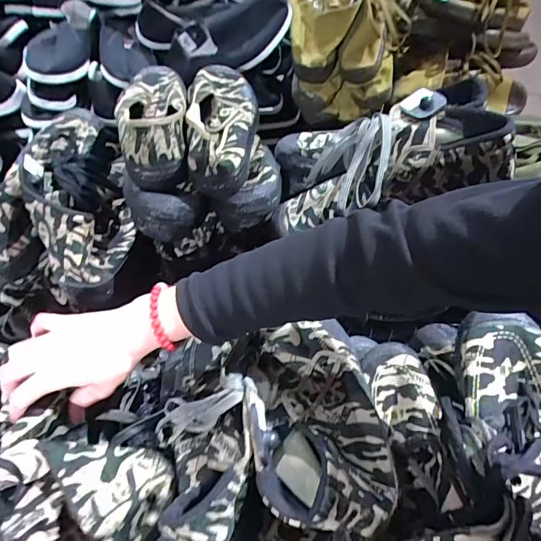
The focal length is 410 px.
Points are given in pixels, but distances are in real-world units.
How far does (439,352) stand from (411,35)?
0.62m

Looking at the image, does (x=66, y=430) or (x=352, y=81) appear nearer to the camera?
(x=66, y=430)

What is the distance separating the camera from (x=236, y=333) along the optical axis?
1.254 ft

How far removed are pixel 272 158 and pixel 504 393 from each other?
0.38 meters

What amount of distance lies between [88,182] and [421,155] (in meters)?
0.42

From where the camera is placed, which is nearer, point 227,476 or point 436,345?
point 227,476

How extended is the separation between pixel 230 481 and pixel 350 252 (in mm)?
201

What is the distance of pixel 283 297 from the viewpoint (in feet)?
1.15

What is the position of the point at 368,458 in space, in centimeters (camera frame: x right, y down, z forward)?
(9.1, 17.3, 38.1)

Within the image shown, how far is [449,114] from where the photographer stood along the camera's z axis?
462 millimetres

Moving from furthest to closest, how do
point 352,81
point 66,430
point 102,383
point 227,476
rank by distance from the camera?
point 352,81 > point 66,430 > point 102,383 > point 227,476

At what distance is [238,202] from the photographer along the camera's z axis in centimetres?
48.3

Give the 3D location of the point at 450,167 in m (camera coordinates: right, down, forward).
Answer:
(0.194, -0.111, 0.444)

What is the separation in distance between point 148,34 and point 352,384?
2.244ft

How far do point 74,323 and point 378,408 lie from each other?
0.33m

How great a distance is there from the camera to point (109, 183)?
592 mm

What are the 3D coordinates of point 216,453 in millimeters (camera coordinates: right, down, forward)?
(-48, 162, 366)

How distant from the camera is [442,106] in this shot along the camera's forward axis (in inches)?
18.35

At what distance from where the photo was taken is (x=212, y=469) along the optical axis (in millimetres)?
359

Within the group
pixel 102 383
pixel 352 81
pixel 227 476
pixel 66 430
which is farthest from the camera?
pixel 352 81

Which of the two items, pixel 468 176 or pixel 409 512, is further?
pixel 468 176

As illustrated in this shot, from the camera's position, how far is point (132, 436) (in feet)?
1.54

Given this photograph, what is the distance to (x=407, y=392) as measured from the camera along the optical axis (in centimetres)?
43.3
